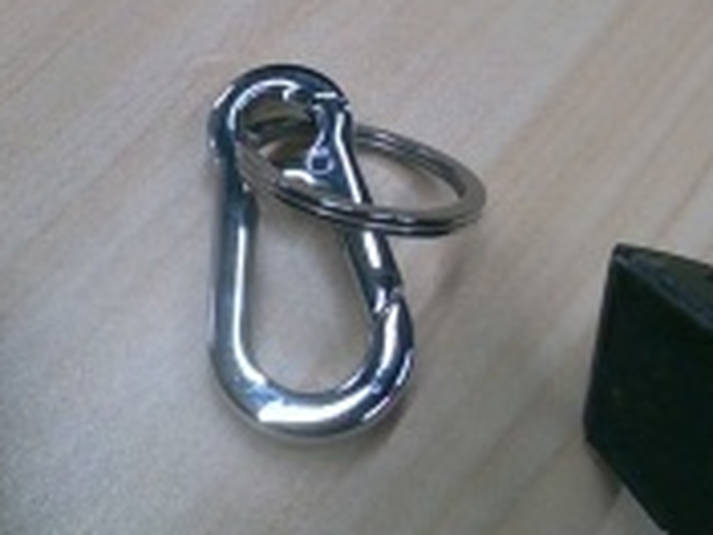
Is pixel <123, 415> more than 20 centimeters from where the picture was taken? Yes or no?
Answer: no
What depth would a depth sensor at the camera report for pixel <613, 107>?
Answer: 13.3 centimeters
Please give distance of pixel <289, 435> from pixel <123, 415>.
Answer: 2.0 centimeters
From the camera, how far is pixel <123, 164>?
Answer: 11.4 centimeters
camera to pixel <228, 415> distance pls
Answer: 10.4 centimeters
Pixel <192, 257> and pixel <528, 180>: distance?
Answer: 4.7 centimeters
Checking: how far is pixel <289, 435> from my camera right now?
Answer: 10.2 centimeters
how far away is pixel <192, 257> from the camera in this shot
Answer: 11.1 centimeters
